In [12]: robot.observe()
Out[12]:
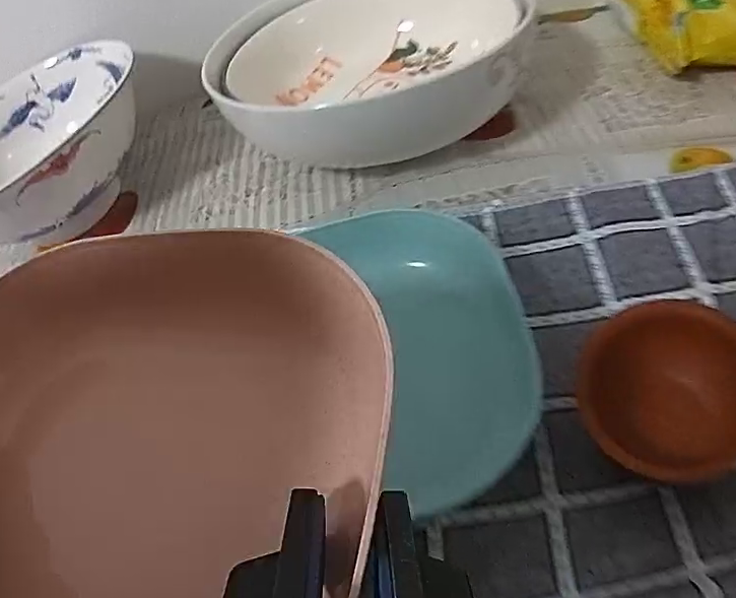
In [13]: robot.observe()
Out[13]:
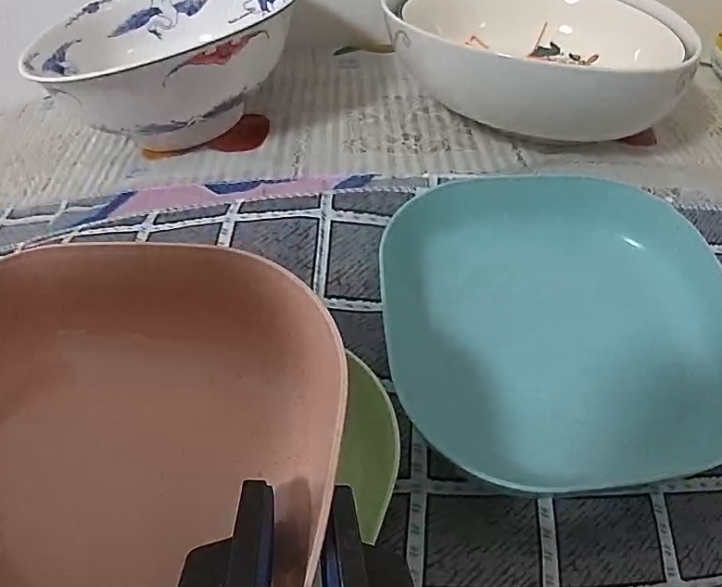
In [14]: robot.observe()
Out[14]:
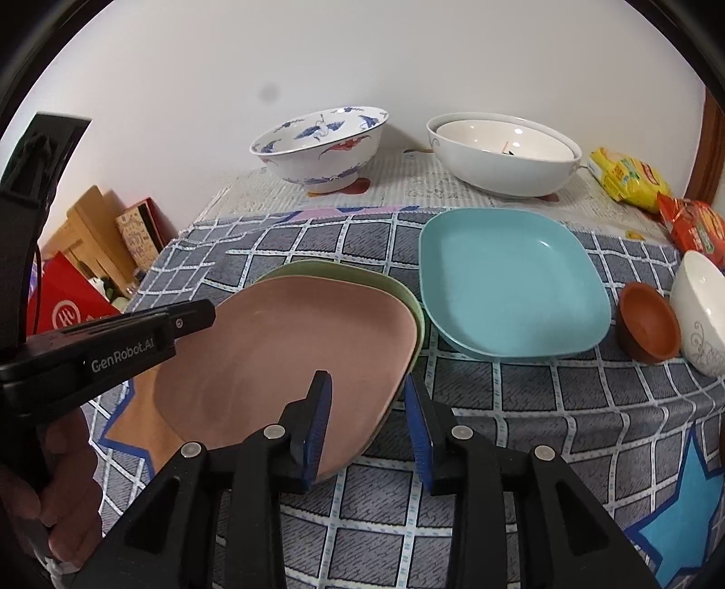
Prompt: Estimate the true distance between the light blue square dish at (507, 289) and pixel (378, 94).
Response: Roughly 13.6 inches.

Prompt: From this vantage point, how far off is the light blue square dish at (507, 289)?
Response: 7.6 inches from the camera.

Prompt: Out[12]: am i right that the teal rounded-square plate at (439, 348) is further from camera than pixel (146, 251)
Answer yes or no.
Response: Yes

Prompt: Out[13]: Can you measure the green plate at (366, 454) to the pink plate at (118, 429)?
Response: approx 2.7 inches

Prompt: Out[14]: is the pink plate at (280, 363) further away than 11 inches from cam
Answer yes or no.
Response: No

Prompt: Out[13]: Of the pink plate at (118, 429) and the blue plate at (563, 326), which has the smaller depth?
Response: Closer: the pink plate

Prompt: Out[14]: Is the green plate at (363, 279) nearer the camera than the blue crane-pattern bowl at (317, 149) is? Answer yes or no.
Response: Yes

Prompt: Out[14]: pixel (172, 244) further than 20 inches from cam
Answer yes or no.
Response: No

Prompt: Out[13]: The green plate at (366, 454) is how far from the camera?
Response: It's about 6.0 inches away.

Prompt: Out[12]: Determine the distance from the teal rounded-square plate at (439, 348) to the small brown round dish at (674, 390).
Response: It comes to 3.8 inches.

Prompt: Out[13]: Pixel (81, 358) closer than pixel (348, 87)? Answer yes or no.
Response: Yes

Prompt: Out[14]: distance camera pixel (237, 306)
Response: It's roughly 7.2 inches from the lens.

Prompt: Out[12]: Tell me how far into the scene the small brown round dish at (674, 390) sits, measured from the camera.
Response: Approximately 8.2 inches.

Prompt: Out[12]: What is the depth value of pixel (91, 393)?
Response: It's 6.4 inches away.

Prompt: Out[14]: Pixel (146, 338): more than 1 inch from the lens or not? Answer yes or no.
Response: Yes

